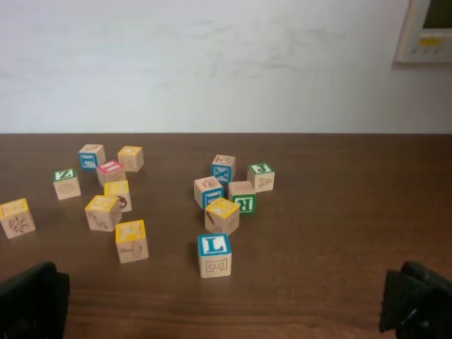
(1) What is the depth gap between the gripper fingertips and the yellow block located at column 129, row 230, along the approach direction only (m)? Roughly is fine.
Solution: 0.20 m
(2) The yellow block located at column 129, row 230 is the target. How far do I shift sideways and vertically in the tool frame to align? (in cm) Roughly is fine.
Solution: Left by 9 cm; down by 12 cm
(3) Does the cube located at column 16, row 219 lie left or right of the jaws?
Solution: Left
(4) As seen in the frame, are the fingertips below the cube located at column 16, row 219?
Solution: Yes
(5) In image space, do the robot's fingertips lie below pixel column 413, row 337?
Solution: No
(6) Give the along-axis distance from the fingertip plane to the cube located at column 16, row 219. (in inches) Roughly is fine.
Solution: 9 in
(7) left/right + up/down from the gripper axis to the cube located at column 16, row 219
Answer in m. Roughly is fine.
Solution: Left by 0.23 m; down by 0.13 m
